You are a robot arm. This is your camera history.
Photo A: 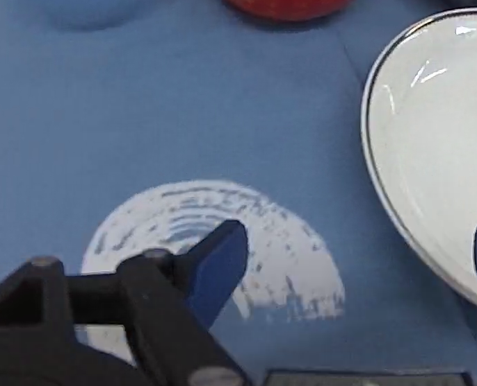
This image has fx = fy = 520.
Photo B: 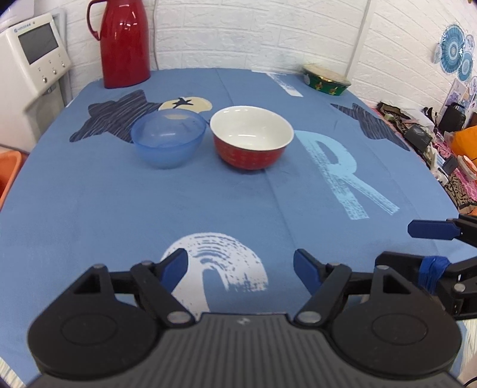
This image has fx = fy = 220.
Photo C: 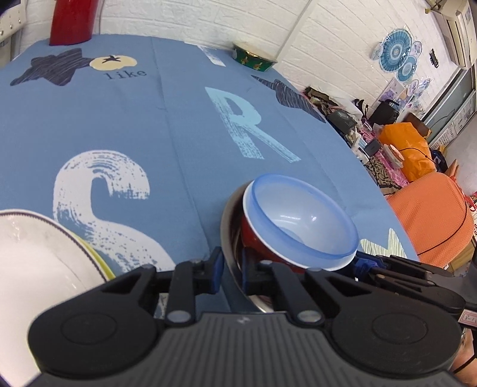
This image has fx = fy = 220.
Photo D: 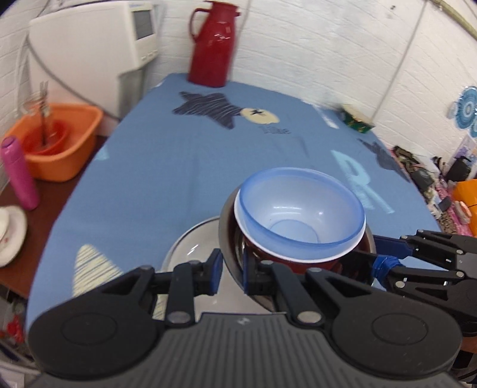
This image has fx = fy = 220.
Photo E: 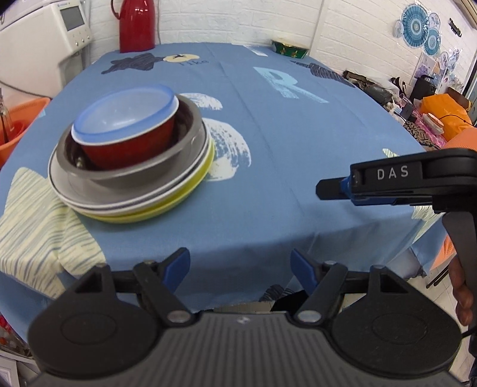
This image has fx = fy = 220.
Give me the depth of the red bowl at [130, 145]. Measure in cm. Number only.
15.2
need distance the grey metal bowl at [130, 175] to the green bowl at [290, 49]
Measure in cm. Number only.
80.8
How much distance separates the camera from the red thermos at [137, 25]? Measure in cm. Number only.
51.2
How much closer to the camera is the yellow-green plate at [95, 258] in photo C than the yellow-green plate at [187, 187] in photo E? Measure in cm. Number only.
7.6
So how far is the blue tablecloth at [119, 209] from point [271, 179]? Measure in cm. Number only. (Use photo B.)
19.3
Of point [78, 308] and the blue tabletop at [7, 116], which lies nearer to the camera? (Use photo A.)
point [78, 308]
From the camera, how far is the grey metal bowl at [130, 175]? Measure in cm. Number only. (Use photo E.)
14.4
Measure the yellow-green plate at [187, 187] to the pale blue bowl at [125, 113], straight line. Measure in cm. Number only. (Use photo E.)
10.6
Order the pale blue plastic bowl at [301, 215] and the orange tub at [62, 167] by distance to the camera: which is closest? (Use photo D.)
pale blue plastic bowl
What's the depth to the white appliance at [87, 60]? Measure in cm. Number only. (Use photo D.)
42.0
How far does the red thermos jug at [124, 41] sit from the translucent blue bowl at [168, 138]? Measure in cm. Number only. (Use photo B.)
34.2
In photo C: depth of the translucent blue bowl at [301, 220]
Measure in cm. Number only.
20.8
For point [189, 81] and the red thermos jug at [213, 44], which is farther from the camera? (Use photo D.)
point [189, 81]
